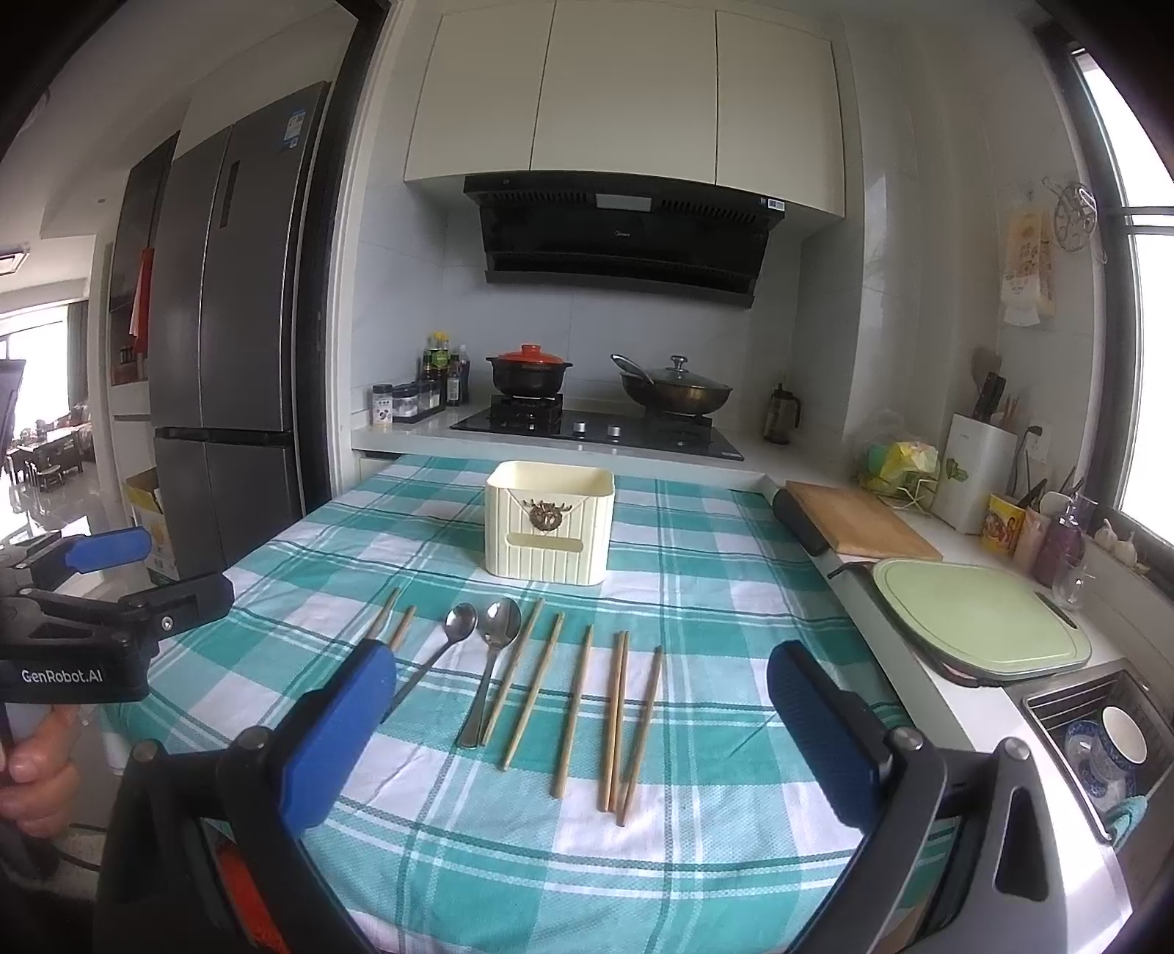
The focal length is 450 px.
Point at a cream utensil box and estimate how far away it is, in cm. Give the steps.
Pixel: (548, 514)
Endpoints: (485, 517), (610, 528)
Apparent span = √((610 − 485)² + (528 − 517)²) = 125 px
Physical span ≈ 15.7 cm
Distance = focal length × physical span / apparent span = 450 × 15.7 / 125 = 56.5 cm
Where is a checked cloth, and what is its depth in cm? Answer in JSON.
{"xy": [442, 849], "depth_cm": 22.7}
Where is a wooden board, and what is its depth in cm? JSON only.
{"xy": [853, 521], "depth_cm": 66.2}
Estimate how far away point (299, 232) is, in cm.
81.3
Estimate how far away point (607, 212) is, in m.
1.130
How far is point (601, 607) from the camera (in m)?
0.541
